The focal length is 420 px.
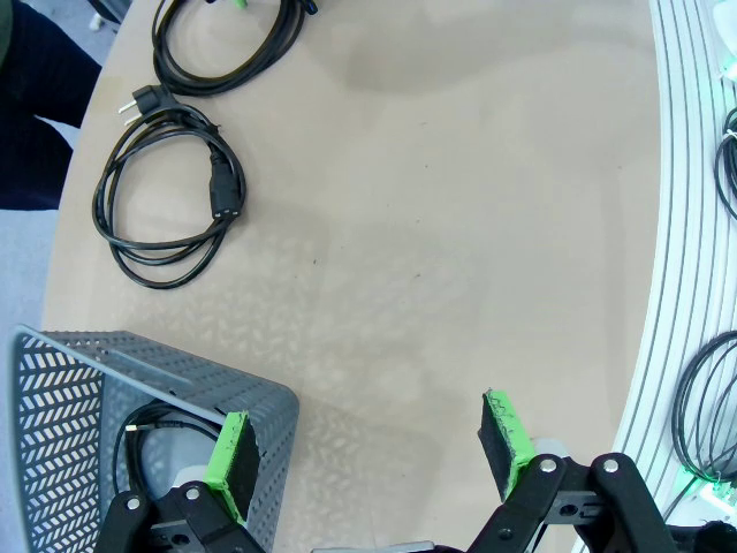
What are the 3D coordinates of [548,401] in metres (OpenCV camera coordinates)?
(0.151, 0.100, 0.316)

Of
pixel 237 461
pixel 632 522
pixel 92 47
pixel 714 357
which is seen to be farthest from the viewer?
pixel 92 47

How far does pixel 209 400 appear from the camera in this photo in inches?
9.32

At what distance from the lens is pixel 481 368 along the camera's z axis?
0.32 meters

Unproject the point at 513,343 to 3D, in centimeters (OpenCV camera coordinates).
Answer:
(11.7, 5.0, 32.0)

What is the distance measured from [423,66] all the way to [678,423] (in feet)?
1.34

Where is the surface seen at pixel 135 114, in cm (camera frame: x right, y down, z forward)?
(-23.9, -17.2, 35.9)

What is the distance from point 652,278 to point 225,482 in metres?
0.36

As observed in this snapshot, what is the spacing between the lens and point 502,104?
32.4 centimetres

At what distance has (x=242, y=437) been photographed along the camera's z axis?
0.11m

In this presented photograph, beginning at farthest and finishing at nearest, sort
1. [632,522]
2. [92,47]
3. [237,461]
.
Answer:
1. [92,47]
2. [237,461]
3. [632,522]

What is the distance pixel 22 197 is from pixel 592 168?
34.39 inches

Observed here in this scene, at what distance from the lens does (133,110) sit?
14.20 inches

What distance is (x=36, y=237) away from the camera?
1.34 m

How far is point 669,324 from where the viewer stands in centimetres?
30.6

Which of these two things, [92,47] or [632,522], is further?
[92,47]

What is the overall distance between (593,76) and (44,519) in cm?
66.9

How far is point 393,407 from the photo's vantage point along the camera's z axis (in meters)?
0.33

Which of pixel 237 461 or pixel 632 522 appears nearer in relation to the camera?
pixel 632 522

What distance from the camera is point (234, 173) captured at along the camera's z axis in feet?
1.07

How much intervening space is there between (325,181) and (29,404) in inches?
12.56

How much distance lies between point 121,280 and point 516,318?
0.36m
